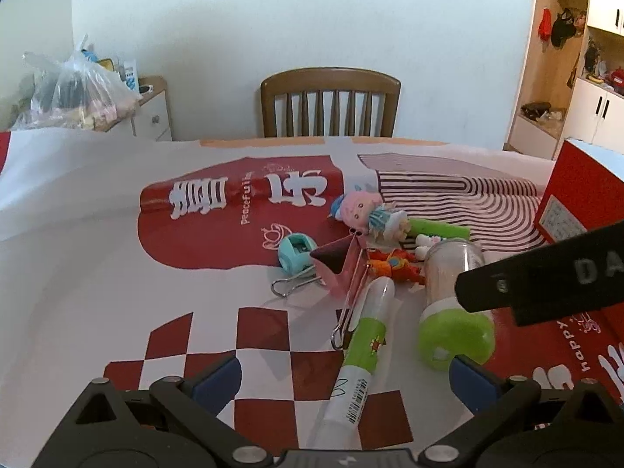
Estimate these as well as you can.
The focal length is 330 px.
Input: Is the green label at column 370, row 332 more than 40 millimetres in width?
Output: No
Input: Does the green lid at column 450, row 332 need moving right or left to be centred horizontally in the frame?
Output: Left
